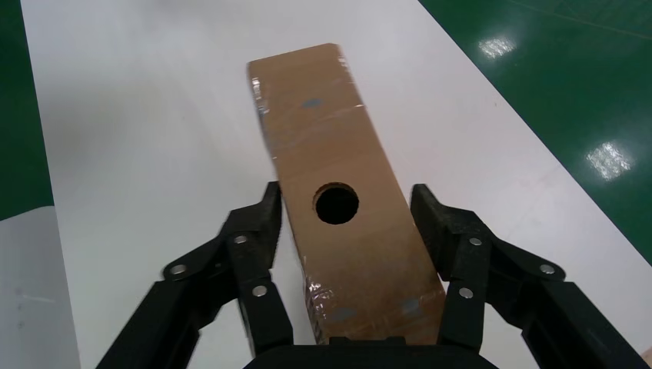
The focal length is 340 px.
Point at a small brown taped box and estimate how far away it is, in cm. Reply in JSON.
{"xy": [374, 291], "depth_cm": 12.4}
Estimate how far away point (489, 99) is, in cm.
40.9
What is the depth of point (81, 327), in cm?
31.7
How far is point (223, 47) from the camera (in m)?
0.447
